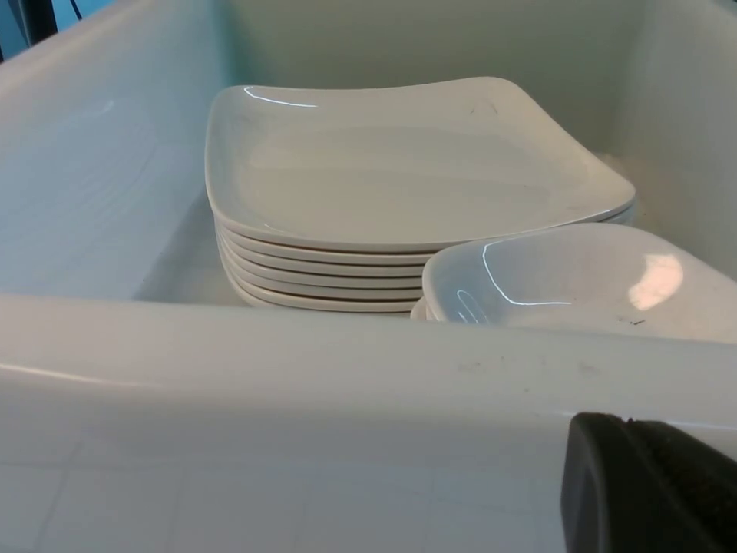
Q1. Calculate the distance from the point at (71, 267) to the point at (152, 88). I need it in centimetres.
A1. 14.0 cm.

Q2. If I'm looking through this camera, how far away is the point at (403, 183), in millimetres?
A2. 438 mm.

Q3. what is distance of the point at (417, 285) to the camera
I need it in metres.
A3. 0.356 m.

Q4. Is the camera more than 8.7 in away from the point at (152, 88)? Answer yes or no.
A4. Yes.

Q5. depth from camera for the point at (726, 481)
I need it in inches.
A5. 3.7 in.

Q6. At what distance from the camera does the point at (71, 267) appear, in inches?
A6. 14.0 in.

